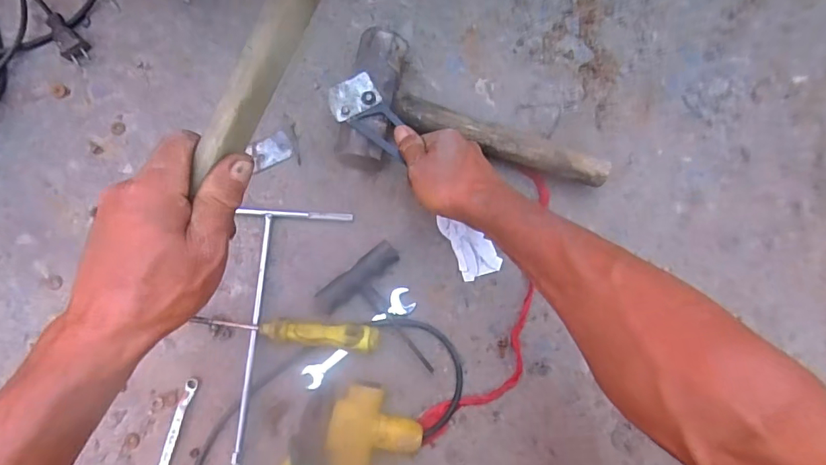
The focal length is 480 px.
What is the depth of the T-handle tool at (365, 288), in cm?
49.5
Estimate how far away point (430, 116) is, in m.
0.48
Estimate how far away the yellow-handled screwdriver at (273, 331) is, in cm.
48.2
